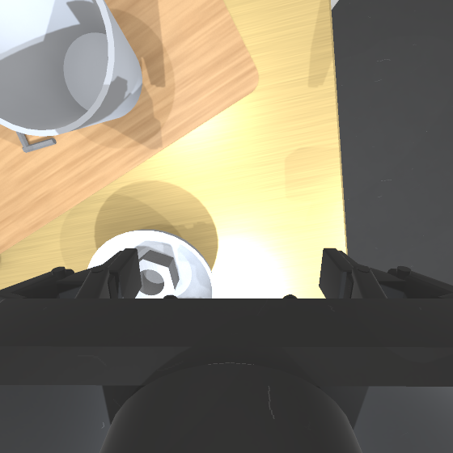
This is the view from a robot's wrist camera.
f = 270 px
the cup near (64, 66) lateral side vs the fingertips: left
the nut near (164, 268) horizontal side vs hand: left
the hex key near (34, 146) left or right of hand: left
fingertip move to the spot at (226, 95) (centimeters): left 0.2, up 8.8, forward 10.9
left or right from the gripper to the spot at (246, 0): right
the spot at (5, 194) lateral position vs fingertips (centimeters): left 19.5
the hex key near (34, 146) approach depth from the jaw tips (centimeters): 10.8
